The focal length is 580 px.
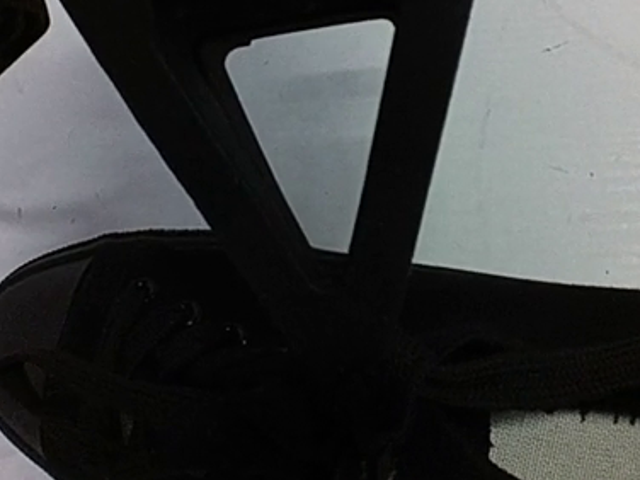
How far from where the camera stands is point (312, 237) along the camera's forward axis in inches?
7.49

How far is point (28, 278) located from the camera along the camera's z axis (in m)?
0.172

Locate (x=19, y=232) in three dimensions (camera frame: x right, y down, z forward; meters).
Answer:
(-0.138, 0.000, 0.244)

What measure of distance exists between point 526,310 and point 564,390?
0.078 feet

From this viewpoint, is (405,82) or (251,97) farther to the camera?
(251,97)

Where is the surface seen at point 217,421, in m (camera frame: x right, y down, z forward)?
(-0.024, 0.041, 0.127)

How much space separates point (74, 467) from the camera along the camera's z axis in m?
0.145

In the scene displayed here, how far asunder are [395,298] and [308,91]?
13.7cm

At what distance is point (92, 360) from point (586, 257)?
0.142 m

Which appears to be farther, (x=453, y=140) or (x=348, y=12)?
(x=453, y=140)

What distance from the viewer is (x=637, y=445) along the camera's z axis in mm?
119

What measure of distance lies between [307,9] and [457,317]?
0.255ft

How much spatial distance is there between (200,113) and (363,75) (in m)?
0.133

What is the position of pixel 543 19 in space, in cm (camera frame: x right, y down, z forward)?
(8.1, -8.0, 18.9)

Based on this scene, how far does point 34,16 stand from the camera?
0.349ft

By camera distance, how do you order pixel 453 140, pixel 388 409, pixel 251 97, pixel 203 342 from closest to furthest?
pixel 388 409 → pixel 203 342 → pixel 453 140 → pixel 251 97

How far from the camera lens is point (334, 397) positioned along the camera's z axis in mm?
100

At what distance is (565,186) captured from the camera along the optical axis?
16.6 centimetres

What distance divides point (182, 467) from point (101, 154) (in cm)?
15.6

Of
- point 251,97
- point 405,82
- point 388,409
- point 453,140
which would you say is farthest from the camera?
point 251,97

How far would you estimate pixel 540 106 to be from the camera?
0.178 m

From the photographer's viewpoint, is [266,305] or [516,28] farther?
[516,28]

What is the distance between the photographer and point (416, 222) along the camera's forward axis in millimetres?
88
